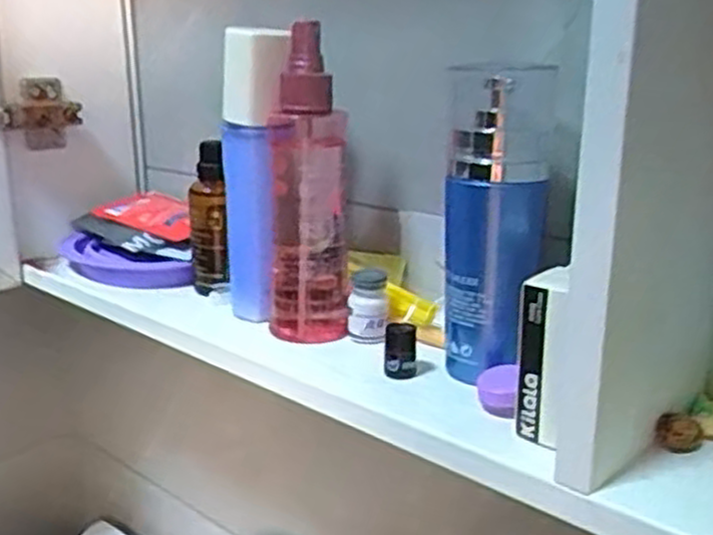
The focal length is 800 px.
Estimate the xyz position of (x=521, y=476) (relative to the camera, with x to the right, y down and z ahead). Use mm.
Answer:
(63, 79, 302)

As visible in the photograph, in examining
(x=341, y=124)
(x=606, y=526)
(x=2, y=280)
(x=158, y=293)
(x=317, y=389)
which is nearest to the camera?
(x=606, y=526)

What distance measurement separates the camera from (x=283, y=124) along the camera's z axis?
41.4cm

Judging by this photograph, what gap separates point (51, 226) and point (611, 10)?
440 millimetres

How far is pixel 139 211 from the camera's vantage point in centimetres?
58.6

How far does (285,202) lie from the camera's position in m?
0.436

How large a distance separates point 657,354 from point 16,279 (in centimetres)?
45.5

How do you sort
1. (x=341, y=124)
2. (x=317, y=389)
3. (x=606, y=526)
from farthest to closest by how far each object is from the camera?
(x=341, y=124) > (x=317, y=389) > (x=606, y=526)

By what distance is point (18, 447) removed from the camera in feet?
2.654

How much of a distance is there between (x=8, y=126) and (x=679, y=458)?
467 millimetres

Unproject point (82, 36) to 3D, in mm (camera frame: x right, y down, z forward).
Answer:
(-204, -172, 600)

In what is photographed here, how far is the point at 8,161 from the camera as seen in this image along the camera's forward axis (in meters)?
0.565

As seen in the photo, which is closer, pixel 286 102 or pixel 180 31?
pixel 286 102

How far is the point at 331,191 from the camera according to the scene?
0.407 metres

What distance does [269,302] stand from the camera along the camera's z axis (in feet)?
1.531

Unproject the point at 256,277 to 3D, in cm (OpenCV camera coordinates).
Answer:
(-5.9, 0.6, 47.3)

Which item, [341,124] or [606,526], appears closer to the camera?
[606,526]

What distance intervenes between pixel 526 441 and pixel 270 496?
1.243 ft

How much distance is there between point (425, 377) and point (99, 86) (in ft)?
1.235

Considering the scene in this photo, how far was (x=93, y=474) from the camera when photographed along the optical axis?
82.4cm

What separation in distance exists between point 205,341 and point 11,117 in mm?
236

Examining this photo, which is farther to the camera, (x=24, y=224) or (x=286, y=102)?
(x=24, y=224)

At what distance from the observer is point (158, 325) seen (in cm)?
46.7
